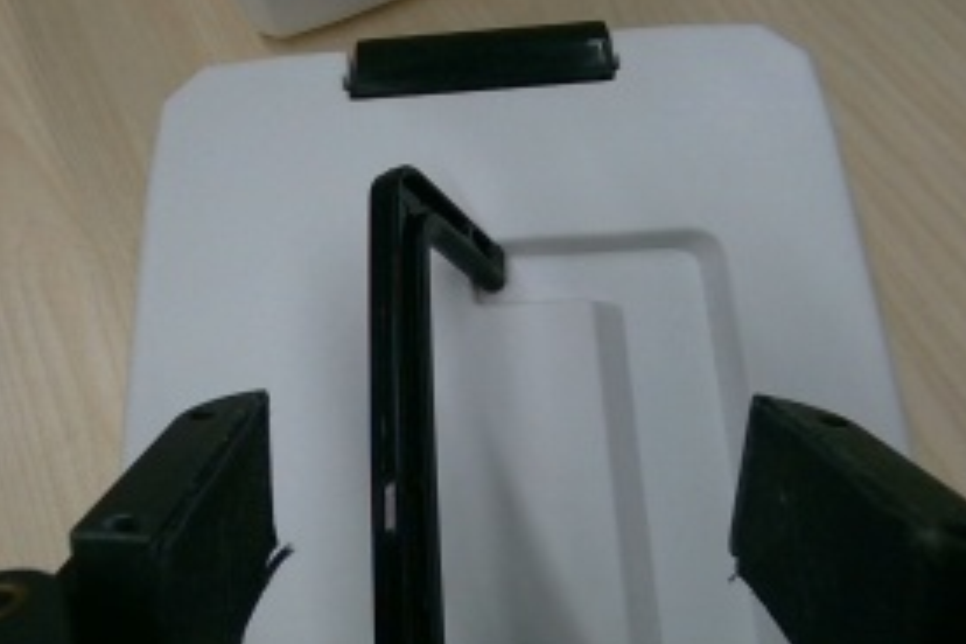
the black latch clip grasp width	0.015 metres
proximity winner the lid vs the raised black handle	the raised black handle
the black latch clip estimated length	0.068 metres
estimated depth of the black latch clip	0.198 metres
